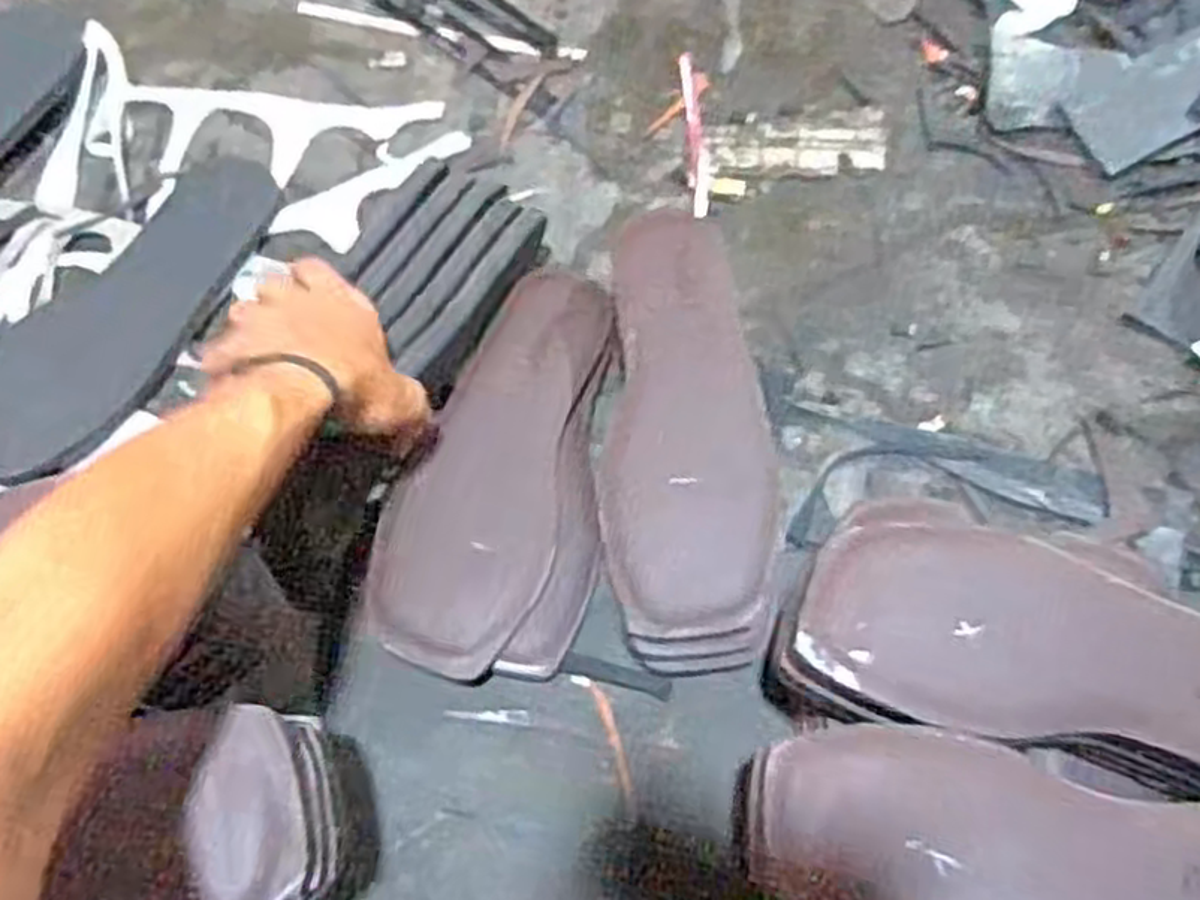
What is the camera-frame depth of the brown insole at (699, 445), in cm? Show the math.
Opposite edges: (688, 213), (688, 629)
Real size parallel to the image plane ≈ 23.9 cm
Size in pixels = 629 - 213 = 416 px
Focal length ≈ 1030 px
Distance from the camera = focal length * real size / size in pixels = 1030 * 23.9 / 416 = 59.2 cm
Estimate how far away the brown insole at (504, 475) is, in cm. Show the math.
Opposite edges: (579, 274), (445, 677)
Real size parallel to the image plane ≈ 24.8 cm
Size in pixels = sqrt((579 - 445)^2 + (677 - 274)^2) = 425 px
Distance from the camera = focal length * real size / size in pixels = 1030 * 24.8 / 425 = 60.1 cm
